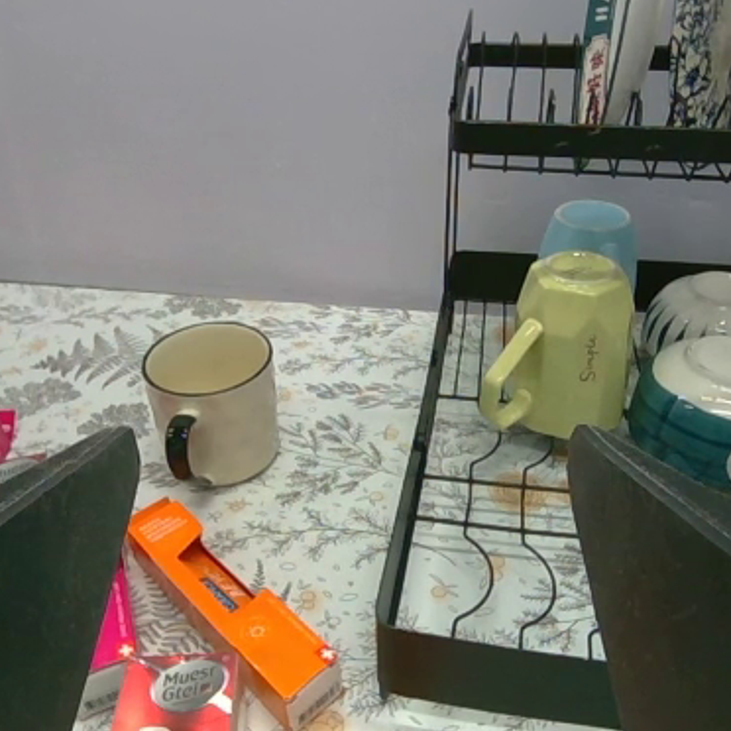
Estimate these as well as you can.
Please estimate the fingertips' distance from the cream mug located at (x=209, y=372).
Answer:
0.418 m
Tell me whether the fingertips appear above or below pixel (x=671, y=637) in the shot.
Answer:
Above
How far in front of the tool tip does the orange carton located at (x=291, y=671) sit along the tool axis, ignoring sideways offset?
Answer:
0.041 m
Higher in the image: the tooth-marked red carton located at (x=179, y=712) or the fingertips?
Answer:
The fingertips
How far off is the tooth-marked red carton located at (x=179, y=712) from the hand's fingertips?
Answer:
0.275 m
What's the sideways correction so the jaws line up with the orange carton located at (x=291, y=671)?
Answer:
Left: 0.031 m
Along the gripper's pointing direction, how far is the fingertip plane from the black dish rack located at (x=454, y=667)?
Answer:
0.037 m
